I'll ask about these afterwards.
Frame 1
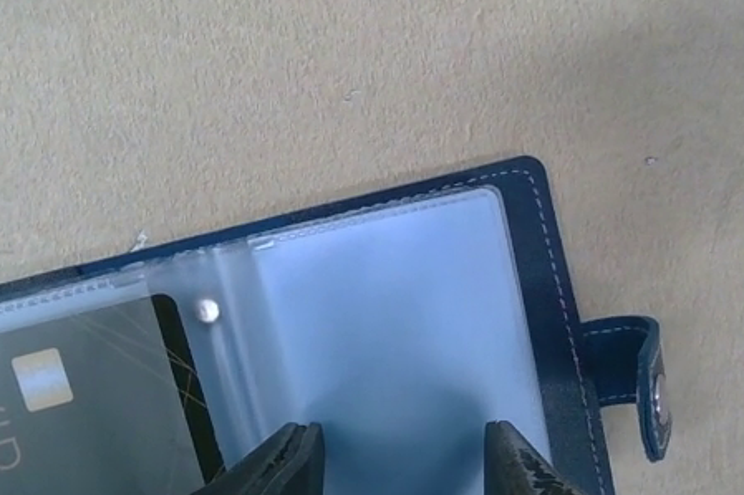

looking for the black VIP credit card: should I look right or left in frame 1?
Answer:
Left
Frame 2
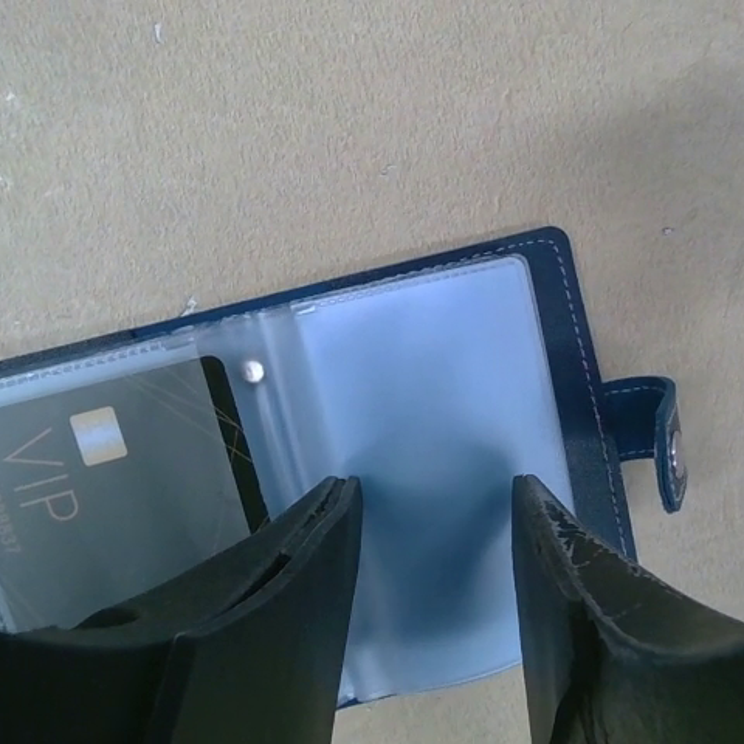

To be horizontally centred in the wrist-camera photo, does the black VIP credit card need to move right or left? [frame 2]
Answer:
Right
